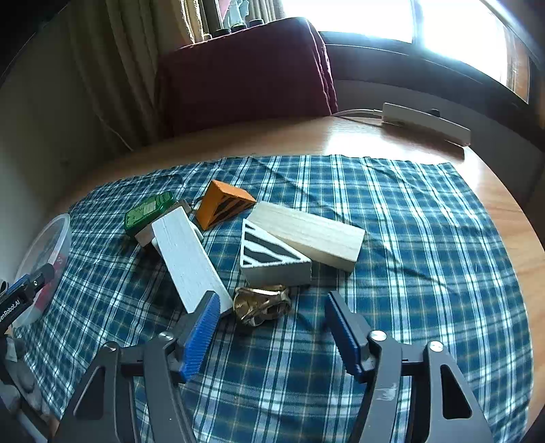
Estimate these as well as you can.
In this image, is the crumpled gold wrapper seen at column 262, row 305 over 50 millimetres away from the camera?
Yes.
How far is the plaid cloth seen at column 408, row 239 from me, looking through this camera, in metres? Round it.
0.15 metres.
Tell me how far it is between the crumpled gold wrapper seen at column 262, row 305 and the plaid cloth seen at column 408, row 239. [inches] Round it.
5 inches.
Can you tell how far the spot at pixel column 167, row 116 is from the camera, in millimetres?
460 millimetres.
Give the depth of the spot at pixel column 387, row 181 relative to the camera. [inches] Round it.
8 inches.
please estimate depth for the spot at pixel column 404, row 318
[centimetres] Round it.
11 centimetres.
